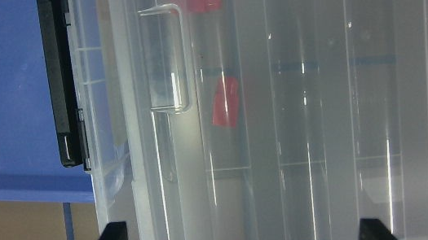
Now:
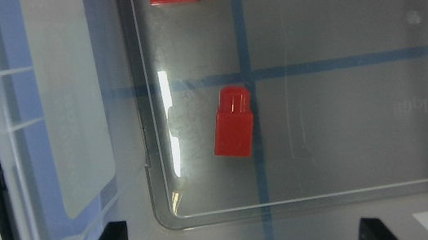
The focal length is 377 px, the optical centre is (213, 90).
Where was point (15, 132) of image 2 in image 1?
[90, 84]
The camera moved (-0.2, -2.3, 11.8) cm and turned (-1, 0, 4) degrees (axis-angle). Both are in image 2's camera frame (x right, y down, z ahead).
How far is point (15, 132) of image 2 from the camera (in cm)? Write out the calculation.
Match in image 1: (90, 84)
Lens distortion: small
With the camera's turn undone = (90, 84) rotated by (1, 0, -4) degrees = (90, 86)
Disparity in x = 90 - 15 = 75 px
Pixels from centre = 90 - 213 = -123 px
Depth = (focal length × move right - pixels from centre × move ahead) / disparity = (377 × (-0.2) - (-123) × 11.8) / 75 = (-75.4 - (-1451.4)) / 75 = 1376 / 75 = 18.3 cm
